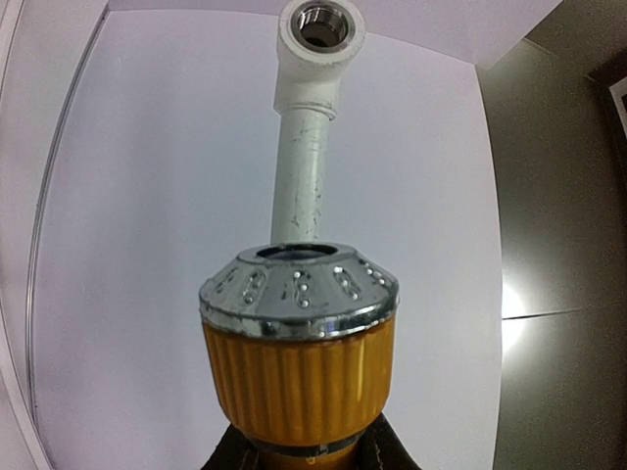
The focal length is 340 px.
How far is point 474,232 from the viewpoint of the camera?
0.653m

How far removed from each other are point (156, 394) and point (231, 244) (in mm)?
284

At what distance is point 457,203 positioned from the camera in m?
0.656

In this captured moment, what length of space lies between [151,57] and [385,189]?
548 millimetres

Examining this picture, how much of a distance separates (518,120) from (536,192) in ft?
0.718

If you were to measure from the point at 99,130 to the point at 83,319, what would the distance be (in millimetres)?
344

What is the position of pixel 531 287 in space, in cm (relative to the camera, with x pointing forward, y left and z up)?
(70.9, -56.2, -12.9)

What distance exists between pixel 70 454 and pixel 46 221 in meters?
0.427

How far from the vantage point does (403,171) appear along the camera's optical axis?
0.641 metres

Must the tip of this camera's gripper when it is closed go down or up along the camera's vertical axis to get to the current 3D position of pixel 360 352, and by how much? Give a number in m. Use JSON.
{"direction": "up", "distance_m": 0.031}

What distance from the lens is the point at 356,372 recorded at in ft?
0.179

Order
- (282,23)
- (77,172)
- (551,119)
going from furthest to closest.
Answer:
(551,119) → (77,172) → (282,23)

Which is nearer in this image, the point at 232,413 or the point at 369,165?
the point at 232,413

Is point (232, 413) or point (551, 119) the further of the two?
point (551, 119)

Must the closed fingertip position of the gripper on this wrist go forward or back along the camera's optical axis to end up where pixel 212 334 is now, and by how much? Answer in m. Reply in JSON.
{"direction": "back", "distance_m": 0.035}

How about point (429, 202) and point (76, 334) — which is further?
point (429, 202)

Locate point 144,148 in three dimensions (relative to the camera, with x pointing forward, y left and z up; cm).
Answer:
(54.6, 29.0, 15.7)

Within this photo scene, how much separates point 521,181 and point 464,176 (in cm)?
24.1

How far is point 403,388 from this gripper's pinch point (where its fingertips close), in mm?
548

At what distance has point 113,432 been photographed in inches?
17.49

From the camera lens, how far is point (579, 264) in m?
0.770

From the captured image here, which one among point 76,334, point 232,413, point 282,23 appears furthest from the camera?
point 76,334

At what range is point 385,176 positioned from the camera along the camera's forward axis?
0.630m

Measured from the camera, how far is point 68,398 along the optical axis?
437 millimetres

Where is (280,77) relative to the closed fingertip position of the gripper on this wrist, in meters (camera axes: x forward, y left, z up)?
(0.064, 0.015, 0.131)

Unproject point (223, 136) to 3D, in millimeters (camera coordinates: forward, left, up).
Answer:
(579, 148, 178)

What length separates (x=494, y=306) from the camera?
24.90 inches
